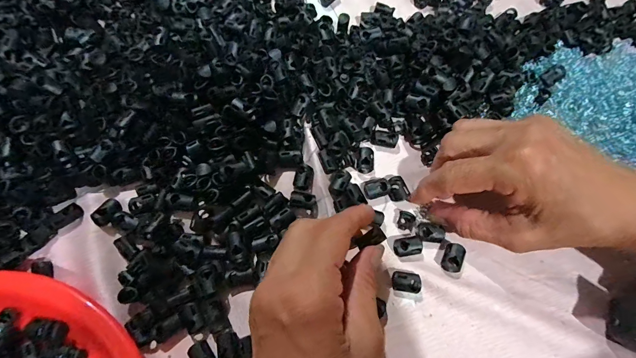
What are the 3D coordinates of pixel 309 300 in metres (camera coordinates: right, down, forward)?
(-0.004, 0.059, 0.156)

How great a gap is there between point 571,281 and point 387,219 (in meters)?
0.14

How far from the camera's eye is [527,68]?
0.29 m

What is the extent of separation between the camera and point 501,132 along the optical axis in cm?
21.7

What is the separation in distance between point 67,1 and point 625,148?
20.09 inches

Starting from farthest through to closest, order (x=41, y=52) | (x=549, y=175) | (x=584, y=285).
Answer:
(x=41, y=52) > (x=584, y=285) > (x=549, y=175)

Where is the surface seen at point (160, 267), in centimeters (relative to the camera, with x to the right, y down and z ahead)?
(-11.5, 6.5, 23.6)

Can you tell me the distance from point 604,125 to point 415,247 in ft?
0.64

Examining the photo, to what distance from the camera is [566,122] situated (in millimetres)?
278

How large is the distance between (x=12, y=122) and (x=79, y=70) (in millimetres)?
62

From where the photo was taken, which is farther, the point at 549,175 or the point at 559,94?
the point at 559,94

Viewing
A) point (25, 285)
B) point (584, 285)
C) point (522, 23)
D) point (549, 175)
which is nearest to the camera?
point (549, 175)

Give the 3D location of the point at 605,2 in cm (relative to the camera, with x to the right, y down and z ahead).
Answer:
(29.5, -18.1, 33.3)

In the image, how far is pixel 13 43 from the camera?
269 millimetres

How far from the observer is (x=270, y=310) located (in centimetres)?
15.9

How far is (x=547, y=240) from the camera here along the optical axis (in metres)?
0.20

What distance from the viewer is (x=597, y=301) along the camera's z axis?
23.6 centimetres

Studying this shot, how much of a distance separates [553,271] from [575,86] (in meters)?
0.17

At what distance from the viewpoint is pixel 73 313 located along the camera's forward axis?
0.21m

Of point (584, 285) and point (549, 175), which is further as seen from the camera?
point (584, 285)

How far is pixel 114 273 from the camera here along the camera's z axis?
0.23 meters

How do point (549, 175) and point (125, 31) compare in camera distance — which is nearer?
point (549, 175)

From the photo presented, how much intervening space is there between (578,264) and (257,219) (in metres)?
0.25
